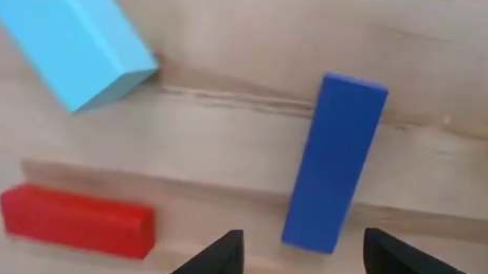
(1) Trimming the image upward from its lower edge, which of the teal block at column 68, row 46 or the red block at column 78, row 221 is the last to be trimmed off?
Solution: The teal block.
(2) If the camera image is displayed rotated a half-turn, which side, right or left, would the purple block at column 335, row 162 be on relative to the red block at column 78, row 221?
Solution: Left.
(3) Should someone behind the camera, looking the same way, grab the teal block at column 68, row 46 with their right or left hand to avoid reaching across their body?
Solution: Left.
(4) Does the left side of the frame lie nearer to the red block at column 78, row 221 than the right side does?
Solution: Yes.
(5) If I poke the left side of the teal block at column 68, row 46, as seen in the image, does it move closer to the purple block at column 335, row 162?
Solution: Yes.
